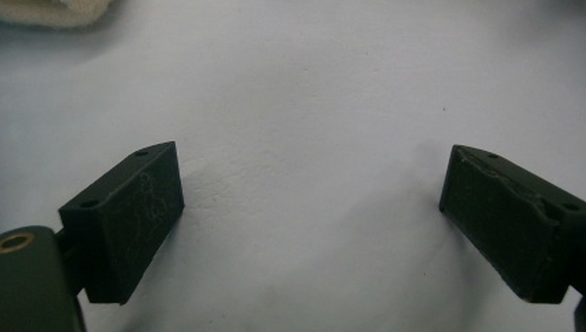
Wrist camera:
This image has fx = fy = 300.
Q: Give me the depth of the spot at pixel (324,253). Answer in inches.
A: 4 in
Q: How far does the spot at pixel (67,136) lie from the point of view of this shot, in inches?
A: 4 in
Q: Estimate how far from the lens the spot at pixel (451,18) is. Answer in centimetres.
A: 14 cm
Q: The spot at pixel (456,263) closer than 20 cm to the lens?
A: Yes
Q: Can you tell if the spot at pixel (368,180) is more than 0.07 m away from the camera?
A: Yes
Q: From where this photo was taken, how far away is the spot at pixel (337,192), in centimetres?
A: 10 cm
